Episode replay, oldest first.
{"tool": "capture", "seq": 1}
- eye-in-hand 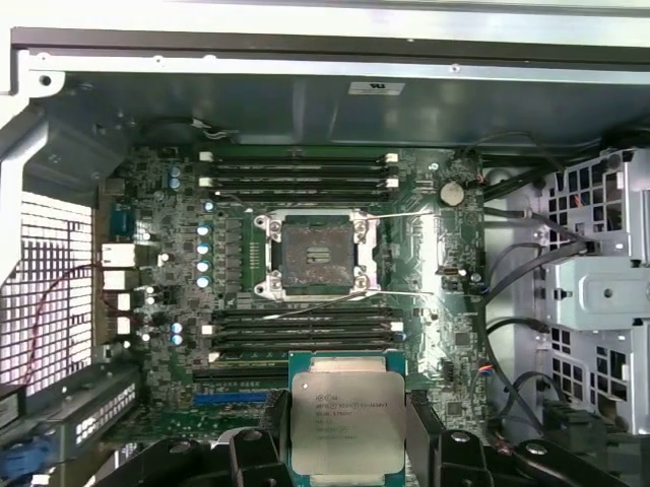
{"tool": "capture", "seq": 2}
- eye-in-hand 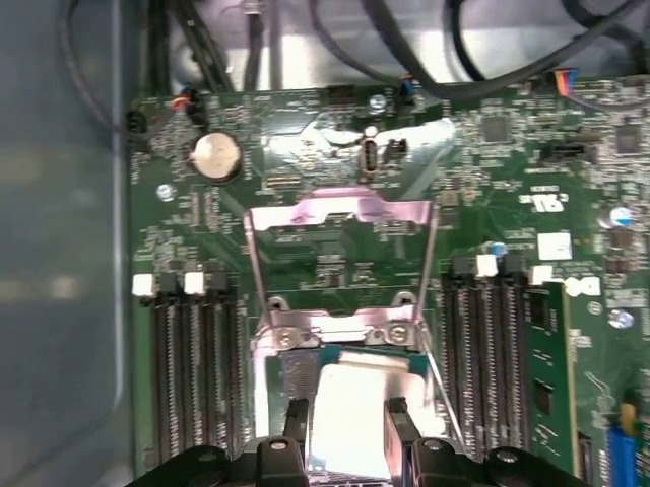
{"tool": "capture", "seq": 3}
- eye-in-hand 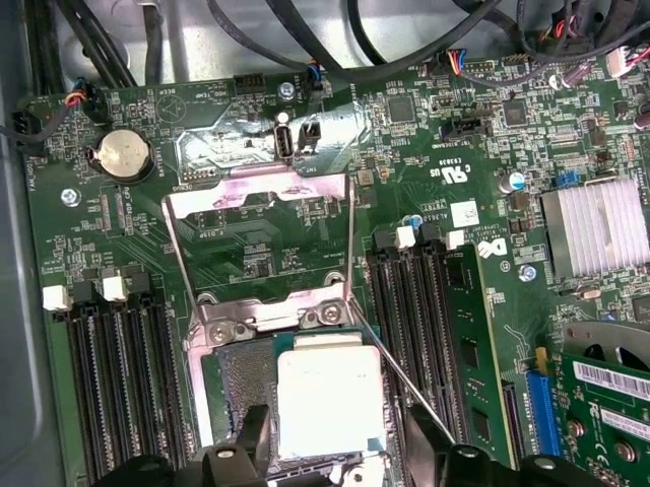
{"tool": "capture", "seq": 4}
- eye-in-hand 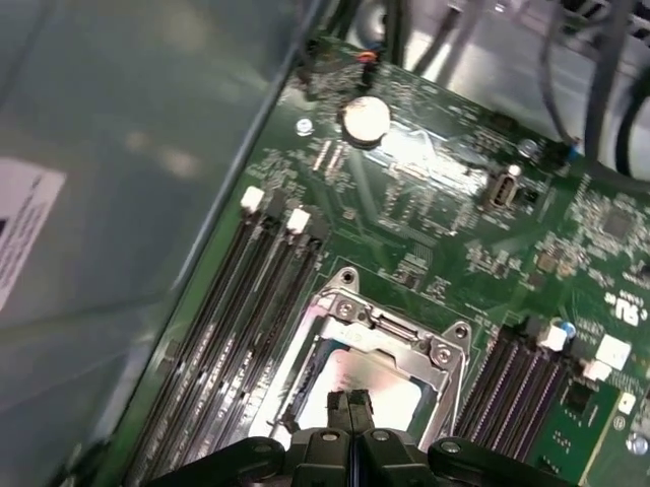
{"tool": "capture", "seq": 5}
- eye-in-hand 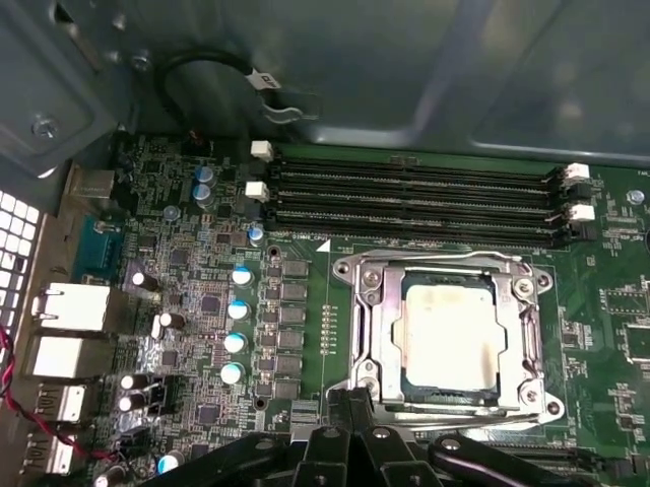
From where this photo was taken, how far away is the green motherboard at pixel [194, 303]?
0.181 m.

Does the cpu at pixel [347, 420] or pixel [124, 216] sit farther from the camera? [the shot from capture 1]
Pixel [124, 216].

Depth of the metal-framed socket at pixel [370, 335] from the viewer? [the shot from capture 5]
0.175 m.

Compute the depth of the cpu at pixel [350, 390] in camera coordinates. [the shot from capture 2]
0.162 m.

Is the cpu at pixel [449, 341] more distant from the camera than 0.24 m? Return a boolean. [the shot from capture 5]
False

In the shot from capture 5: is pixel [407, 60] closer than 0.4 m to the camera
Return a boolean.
True

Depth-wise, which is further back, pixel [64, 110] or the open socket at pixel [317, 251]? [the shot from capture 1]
The open socket at pixel [317, 251].

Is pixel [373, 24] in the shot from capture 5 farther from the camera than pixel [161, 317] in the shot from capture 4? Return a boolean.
False

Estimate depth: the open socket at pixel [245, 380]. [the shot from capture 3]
0.167 m.

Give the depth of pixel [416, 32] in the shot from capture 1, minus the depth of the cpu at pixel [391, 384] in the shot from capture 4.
0.191 m.

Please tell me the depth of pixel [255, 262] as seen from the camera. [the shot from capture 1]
0.330 m.

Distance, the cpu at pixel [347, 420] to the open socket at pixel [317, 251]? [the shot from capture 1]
0.193 m.

